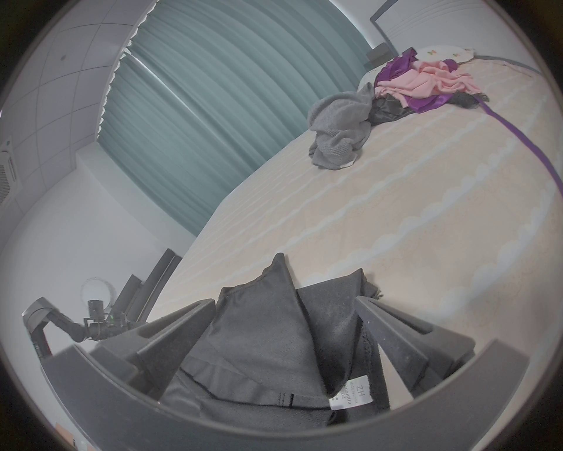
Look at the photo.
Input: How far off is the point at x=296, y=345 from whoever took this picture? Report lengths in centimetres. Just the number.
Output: 10.0
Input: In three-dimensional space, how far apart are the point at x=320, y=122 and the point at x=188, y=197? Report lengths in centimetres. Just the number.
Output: 219.9
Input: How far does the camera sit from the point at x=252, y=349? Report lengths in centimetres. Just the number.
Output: 12.2
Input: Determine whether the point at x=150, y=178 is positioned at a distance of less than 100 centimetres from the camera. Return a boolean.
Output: false
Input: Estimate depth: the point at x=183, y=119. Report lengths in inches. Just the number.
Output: 49.6
